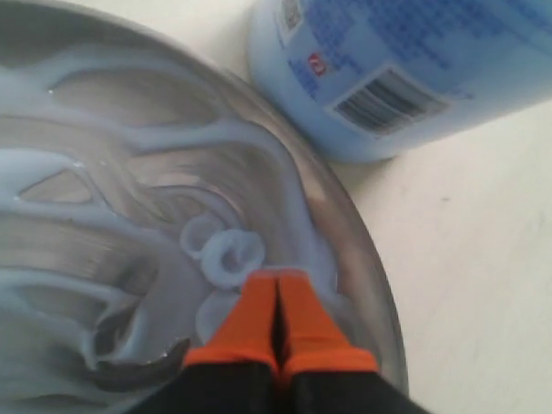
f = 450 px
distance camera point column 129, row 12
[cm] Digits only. 15.9
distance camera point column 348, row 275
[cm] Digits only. 16.7
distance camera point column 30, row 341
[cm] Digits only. 13.8
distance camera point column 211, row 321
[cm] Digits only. 15.5
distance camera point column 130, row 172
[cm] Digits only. 15.2
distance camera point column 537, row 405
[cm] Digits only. 19.3
